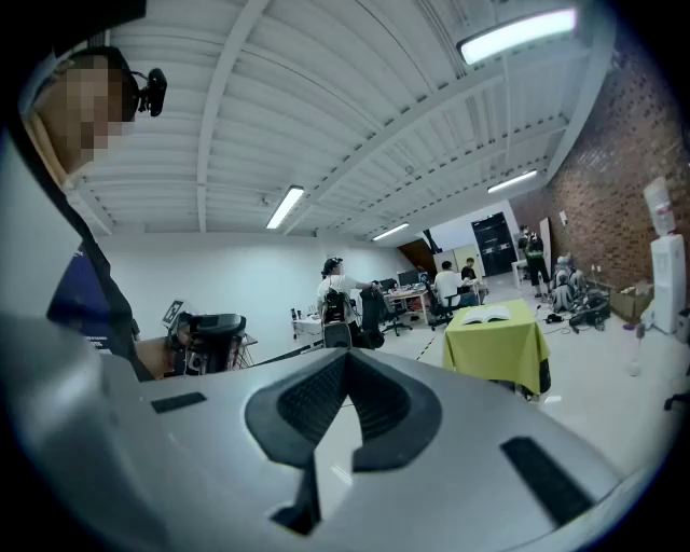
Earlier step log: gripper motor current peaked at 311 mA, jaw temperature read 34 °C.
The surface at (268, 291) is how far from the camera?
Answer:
10.9 feet
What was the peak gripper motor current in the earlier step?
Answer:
311 mA
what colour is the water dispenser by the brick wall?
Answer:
The water dispenser is white.
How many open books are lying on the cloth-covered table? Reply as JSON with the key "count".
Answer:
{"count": 1}
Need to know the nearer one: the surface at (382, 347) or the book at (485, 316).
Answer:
The book at (485, 316)
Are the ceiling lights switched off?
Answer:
No, they're on.
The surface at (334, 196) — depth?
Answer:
10.2 feet
